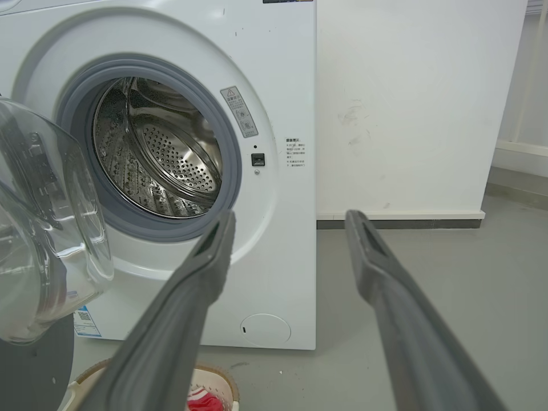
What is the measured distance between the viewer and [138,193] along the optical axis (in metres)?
0.686

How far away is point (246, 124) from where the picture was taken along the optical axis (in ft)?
1.505

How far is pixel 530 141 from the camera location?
124.8cm

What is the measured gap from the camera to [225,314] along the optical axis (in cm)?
63.2

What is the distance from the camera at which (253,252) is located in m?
0.545

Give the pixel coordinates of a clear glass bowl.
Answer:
(7, 211)

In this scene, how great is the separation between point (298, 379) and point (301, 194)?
437mm

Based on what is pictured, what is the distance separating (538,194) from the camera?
1.242 meters

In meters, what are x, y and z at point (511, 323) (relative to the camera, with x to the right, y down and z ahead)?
(0.622, 0.310, 0.698)

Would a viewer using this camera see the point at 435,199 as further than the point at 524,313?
Yes

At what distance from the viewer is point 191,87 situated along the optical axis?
44.3 cm

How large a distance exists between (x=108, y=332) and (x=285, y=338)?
0.445 meters

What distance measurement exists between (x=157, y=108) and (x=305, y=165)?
572mm

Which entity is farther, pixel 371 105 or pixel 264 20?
pixel 371 105

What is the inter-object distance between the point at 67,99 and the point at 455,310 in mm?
1017

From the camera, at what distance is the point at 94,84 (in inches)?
18.34

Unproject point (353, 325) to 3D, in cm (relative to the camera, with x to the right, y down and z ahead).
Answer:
(21.1, 32.1, 74.7)

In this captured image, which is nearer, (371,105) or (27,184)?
(27,184)
